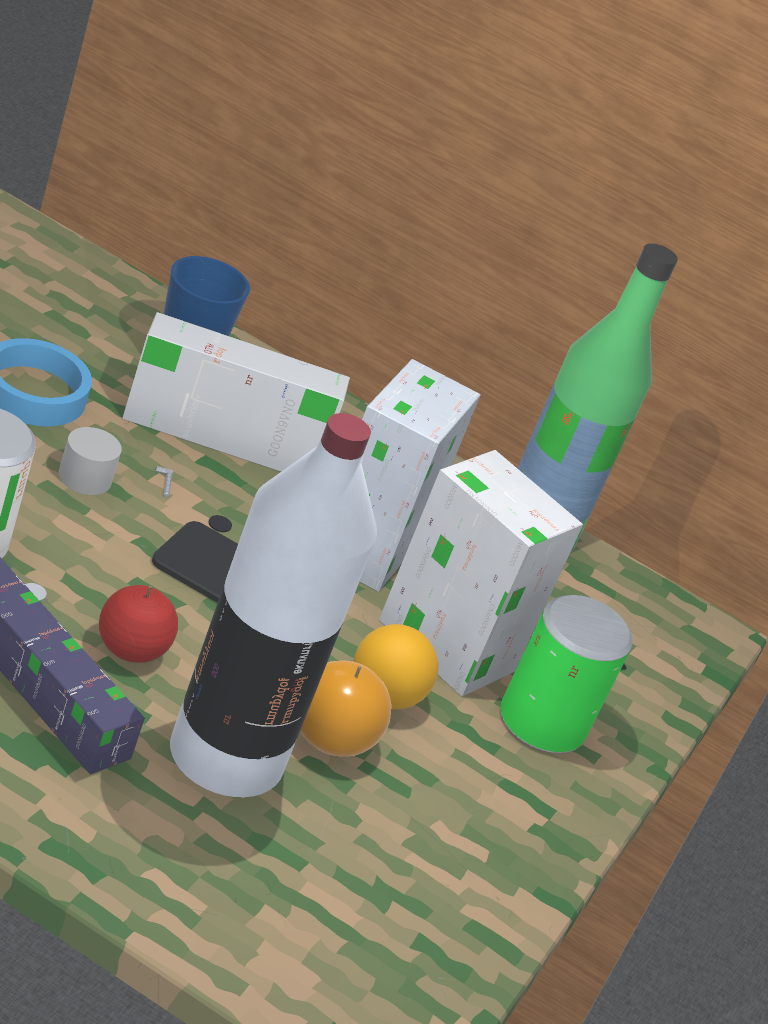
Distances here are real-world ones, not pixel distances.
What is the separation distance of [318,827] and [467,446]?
0.81 metres

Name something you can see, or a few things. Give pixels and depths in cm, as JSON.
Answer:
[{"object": "box", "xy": [409, 456], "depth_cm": 179.1}, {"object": "coin", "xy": [220, 523], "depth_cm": 187.0}]

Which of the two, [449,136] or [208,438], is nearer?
[208,438]

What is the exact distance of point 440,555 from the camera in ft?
5.80

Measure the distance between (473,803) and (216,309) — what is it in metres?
0.51

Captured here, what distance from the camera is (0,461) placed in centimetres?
166.9

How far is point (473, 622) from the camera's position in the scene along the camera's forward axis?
1.76 metres

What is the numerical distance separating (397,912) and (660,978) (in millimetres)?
1456

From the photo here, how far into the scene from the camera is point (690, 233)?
7.044 ft

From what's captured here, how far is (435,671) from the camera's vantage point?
1732mm

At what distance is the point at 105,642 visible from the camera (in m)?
1.69

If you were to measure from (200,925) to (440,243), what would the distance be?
37.84 inches

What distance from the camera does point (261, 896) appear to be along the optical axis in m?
1.56

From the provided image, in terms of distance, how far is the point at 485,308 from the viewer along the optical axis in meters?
2.29

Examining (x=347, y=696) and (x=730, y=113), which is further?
(x=730, y=113)

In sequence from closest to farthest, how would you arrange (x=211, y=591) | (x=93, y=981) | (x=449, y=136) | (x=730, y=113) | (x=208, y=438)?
(x=211, y=591)
(x=208, y=438)
(x=730, y=113)
(x=449, y=136)
(x=93, y=981)

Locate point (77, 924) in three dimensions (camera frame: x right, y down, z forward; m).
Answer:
(-0.206, 0.277, 1.495)

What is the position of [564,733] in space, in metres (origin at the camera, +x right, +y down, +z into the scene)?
(0.142, 0.175, 1.757)
